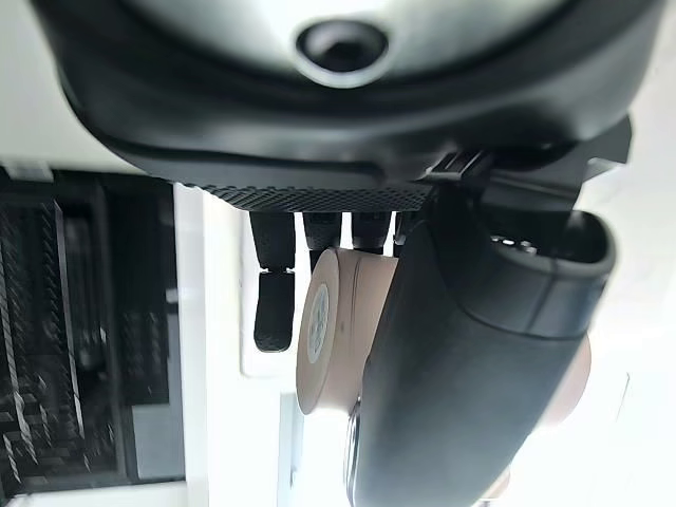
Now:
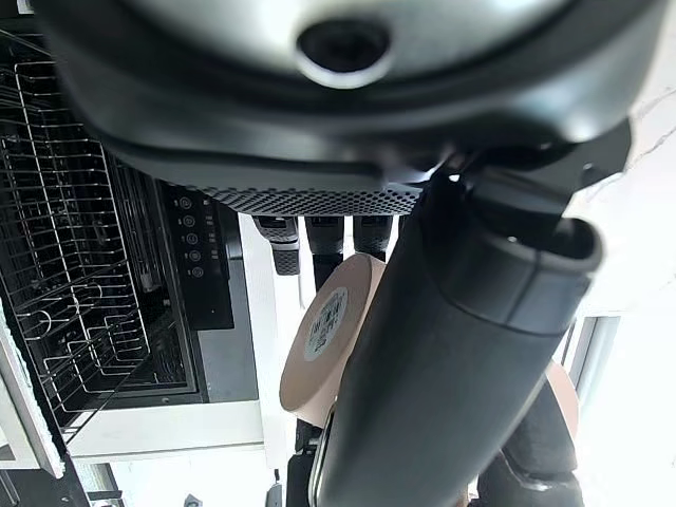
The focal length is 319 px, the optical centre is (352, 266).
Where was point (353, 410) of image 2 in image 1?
on the gripper
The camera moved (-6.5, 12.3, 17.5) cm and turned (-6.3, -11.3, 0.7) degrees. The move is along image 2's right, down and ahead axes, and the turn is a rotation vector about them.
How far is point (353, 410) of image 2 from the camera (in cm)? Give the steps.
Same point in image 1: it moves with the camera, so can't triangulate
Depth by eye ≈ 9.0 cm
